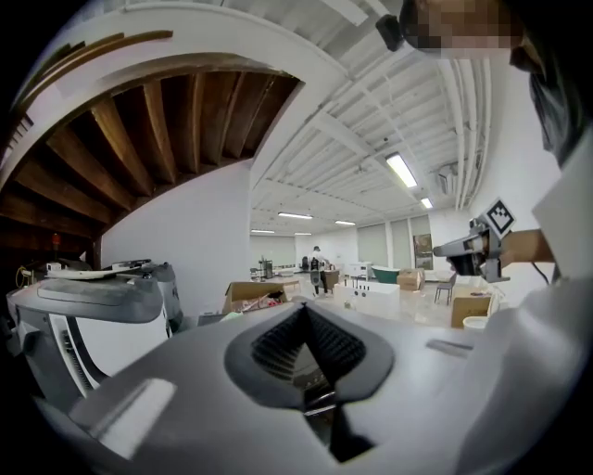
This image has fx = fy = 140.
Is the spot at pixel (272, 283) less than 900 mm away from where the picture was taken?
no

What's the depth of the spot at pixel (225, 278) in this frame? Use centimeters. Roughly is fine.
roughly 143 cm

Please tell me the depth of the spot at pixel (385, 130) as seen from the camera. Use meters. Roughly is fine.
roughly 1.31 m

